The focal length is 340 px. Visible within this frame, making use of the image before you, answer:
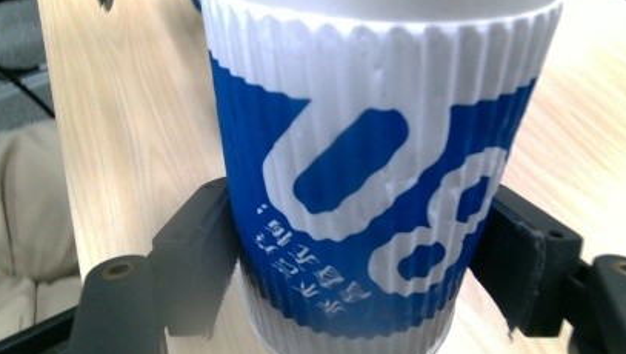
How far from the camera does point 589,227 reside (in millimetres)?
248

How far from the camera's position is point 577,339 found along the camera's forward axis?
0.067 m

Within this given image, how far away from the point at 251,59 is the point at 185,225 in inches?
1.60

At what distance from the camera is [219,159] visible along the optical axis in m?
0.281

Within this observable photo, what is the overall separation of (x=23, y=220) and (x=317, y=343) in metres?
0.409

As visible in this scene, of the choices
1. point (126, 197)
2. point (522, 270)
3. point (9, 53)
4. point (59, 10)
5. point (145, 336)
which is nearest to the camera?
point (145, 336)

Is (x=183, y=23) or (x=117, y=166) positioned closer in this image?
(x=117, y=166)

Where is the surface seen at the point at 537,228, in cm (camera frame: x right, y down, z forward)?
(4.8, 1.1, 7.1)

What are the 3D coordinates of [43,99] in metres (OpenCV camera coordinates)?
(-0.944, -0.273, 1.176)

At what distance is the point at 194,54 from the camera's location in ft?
1.116

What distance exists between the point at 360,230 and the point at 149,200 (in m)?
0.248

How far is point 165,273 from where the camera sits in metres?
0.066

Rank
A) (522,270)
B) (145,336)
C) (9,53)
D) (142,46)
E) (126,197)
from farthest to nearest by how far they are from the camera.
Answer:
(9,53)
(142,46)
(126,197)
(522,270)
(145,336)

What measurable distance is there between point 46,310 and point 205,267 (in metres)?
0.351

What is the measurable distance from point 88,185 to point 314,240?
279mm

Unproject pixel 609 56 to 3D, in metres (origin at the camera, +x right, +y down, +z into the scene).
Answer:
(0.297, -0.121, 0.328)

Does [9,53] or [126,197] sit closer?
[126,197]

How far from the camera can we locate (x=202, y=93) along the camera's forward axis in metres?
0.316

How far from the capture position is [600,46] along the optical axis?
0.334 meters

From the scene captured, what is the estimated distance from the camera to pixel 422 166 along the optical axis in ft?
0.174

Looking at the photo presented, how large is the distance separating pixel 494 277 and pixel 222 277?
67mm

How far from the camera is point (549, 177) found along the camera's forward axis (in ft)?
0.877

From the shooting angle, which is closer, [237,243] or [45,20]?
[237,243]
